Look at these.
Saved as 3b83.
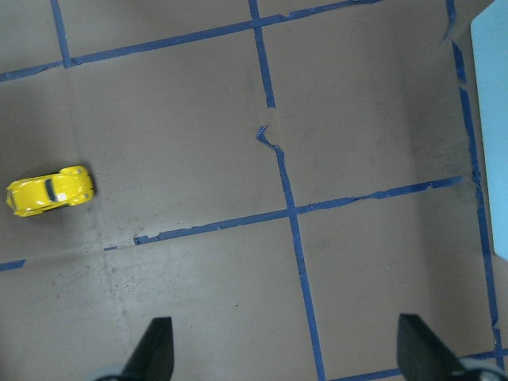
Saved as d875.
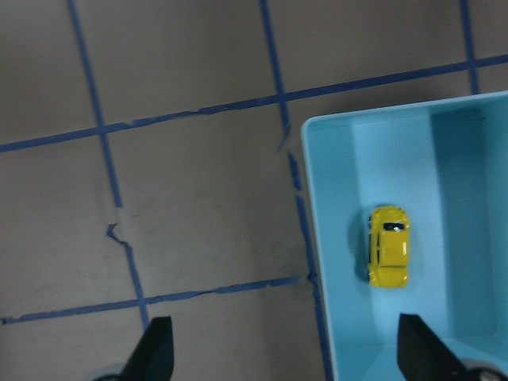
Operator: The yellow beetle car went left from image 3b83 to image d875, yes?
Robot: No.
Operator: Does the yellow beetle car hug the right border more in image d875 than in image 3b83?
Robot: Yes.
